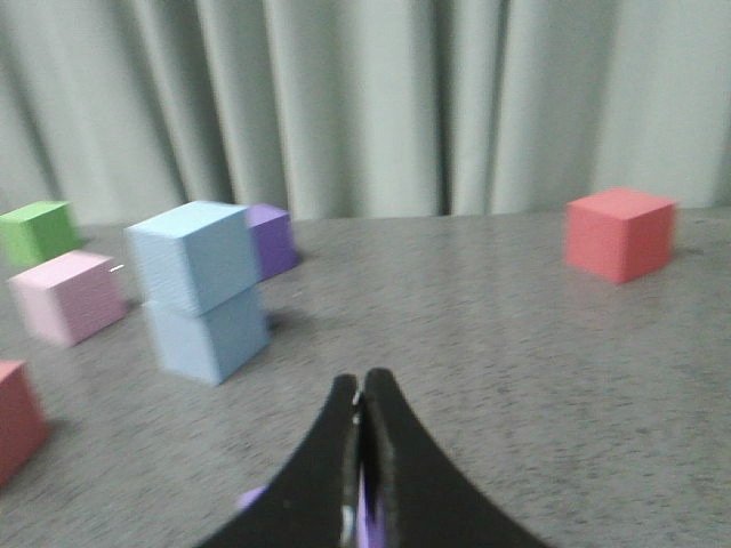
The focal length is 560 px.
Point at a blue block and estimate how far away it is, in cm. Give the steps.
Location: (194, 251)
Edges: (139, 274), (251, 242)
Span in the image = √((251 - 139)² + (274 - 242)²) = 116 px
True span ≈ 8.4 cm
Distance = focal length × true span / span in the image = 560 × 8.4 / 116 = 40.6 cm
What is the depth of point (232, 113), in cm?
71.2
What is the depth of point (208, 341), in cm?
40.8
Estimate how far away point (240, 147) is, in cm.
73.1
